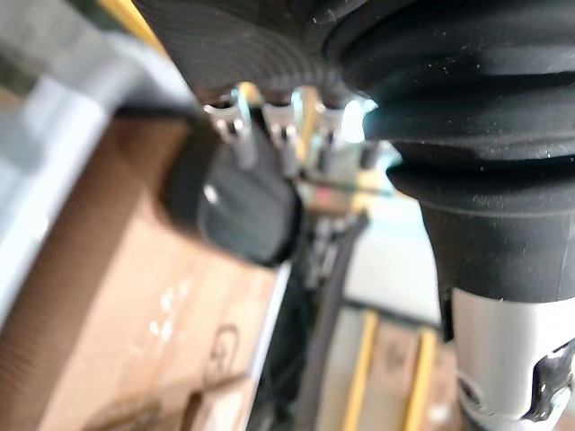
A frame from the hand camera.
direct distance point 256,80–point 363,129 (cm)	4.5
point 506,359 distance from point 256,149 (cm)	23.1
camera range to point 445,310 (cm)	7.8
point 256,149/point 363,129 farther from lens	point 256,149
